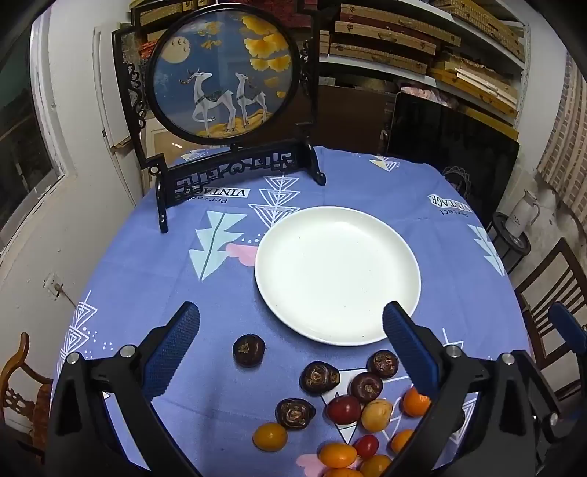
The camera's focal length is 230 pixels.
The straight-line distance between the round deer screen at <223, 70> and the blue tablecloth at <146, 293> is 42 centimetres.
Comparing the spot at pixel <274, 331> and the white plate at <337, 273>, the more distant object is the white plate at <337, 273>.
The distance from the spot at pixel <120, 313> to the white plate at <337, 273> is 36 centimetres.
